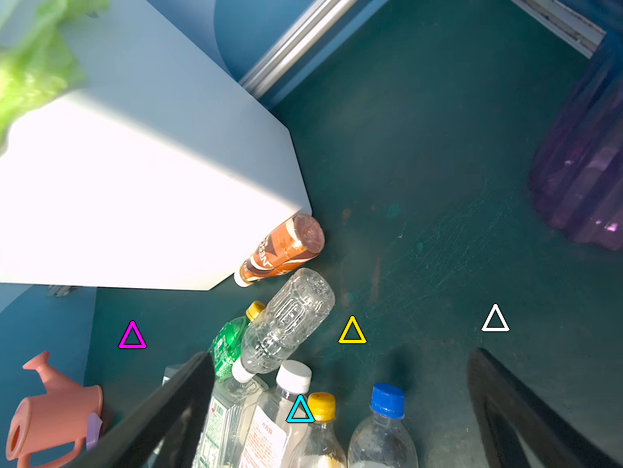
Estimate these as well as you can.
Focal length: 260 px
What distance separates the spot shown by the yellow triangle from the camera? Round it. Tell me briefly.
Roughly 0.32 metres.

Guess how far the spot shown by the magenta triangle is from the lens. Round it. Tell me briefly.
Approximately 0.65 metres.

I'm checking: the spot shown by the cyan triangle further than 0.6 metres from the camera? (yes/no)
no

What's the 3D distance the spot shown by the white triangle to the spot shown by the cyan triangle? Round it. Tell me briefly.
~0.23 metres

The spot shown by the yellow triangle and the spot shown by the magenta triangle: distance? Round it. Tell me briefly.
Approximately 0.57 metres.

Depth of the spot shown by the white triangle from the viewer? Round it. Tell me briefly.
I'd say 0.24 metres.

